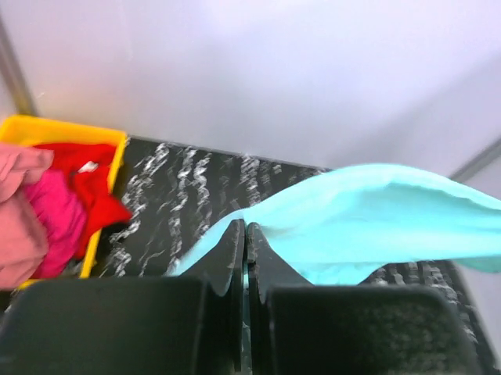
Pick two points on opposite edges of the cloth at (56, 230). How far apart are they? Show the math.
Real span ≈ 19.4 cm
Edge pixels: (50, 169), (61, 271)
Span in pixels = √((61 − 50)² + (271 − 169)²) = 103 px
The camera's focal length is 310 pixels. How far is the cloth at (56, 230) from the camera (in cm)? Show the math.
Distance = focal length × real span / span in pixels = 310 × 19.4 / 103 = 58.4 cm
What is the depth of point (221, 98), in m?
0.700
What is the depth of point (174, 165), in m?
0.780
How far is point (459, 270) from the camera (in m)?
0.832
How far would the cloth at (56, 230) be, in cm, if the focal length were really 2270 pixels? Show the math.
Distance = focal length × real span / span in pixels = 2270 × 19.4 / 103 = 427.6 cm
